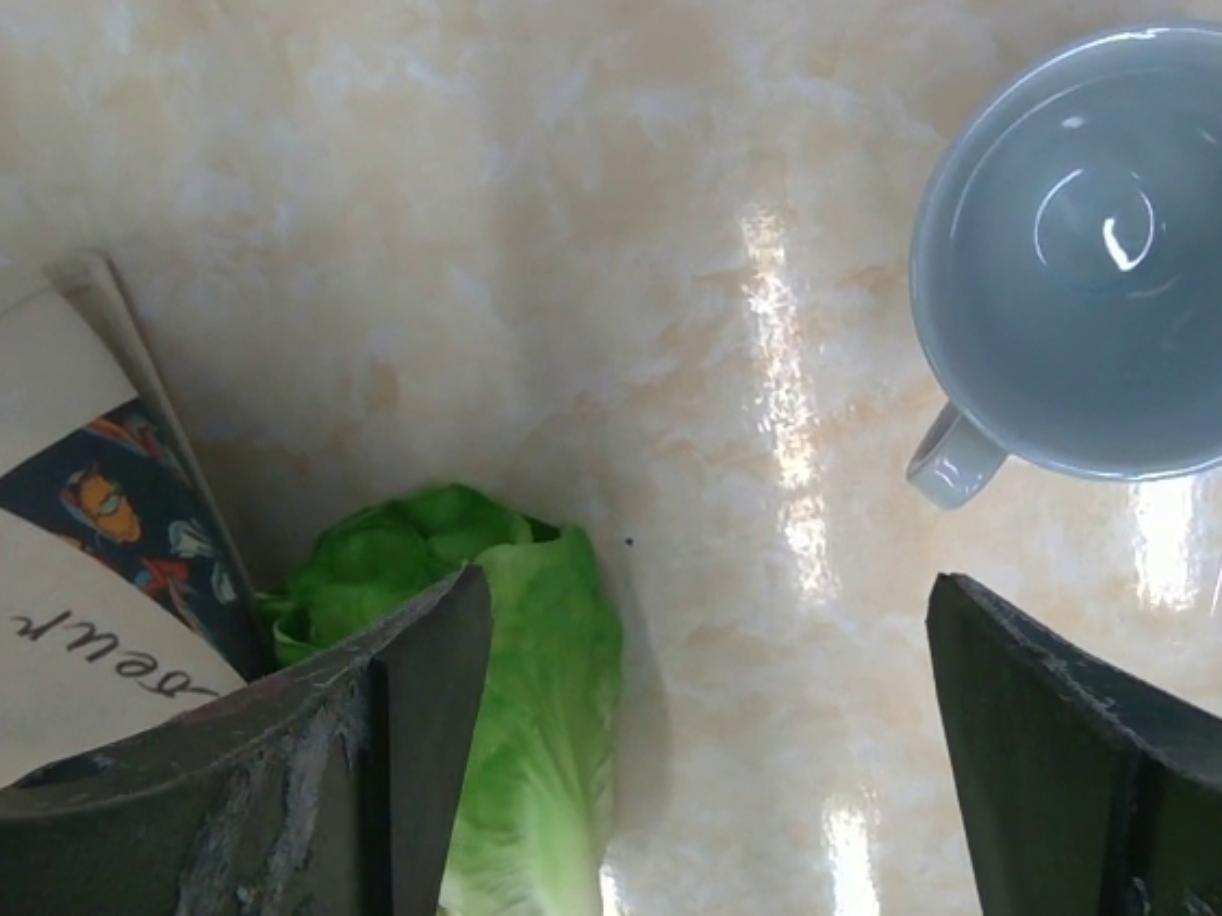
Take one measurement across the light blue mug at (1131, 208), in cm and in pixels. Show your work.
Physical size: about 8.4 cm
Opposite edges: (1107, 32), (1169, 475)
Size in pixels = sqrt((1169 - 1107)^2 + (475 - 32)^2) = 447 px
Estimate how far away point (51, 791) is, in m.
0.07
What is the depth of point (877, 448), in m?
0.30
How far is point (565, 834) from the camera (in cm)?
30.9
